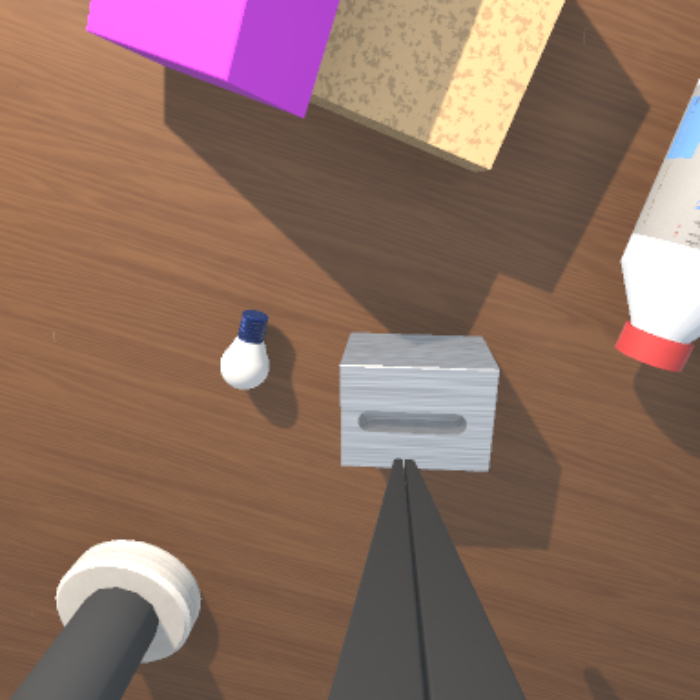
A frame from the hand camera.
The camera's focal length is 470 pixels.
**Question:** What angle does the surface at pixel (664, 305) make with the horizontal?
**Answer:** ~49 deg

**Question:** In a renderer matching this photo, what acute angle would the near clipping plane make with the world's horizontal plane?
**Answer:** ~20 deg

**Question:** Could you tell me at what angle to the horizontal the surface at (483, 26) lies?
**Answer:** ~0 deg

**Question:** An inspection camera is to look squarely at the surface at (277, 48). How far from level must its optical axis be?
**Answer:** ~37 deg

